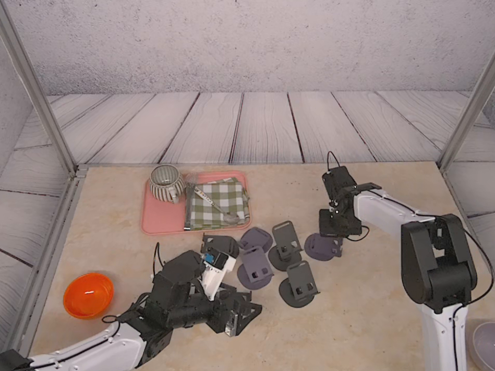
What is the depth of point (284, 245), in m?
0.972
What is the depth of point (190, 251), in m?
1.014
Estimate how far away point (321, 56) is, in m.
1.003
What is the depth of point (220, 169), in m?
1.235
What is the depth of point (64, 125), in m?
1.162
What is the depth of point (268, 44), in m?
0.982
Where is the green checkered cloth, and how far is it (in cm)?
(229, 195), 114.4 cm
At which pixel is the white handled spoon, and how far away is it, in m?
(233, 218), 1.078 m
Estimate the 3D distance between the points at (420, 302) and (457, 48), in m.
0.705
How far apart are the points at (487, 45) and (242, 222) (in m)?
0.761
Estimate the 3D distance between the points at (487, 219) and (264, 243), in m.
0.614
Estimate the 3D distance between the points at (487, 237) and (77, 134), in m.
1.208
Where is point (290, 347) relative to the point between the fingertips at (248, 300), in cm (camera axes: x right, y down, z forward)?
9.4, 11.9, 5.6
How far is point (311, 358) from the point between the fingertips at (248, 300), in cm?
19.9
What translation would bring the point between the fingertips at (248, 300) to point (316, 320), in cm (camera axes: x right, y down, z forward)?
16.2, 7.1, 9.7
